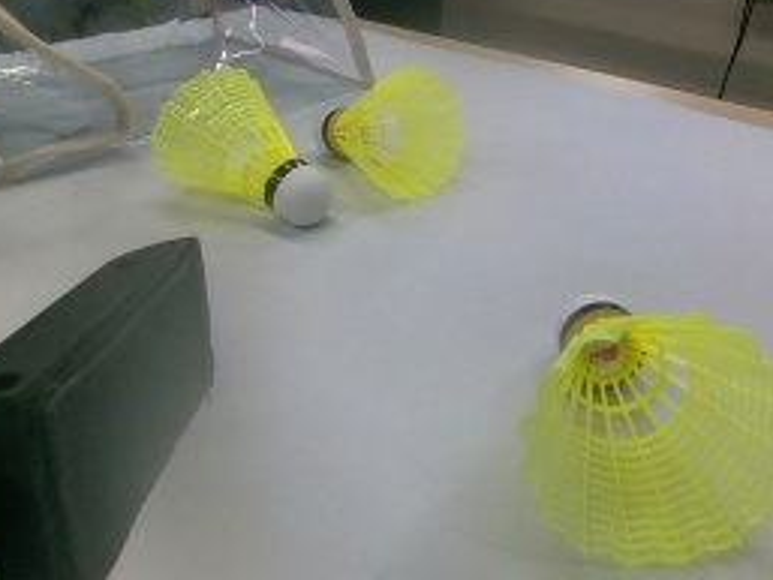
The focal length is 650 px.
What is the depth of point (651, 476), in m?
0.176
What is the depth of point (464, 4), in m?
1.811
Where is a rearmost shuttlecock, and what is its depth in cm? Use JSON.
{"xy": [395, 133], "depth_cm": 34.4}
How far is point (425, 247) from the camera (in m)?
0.281
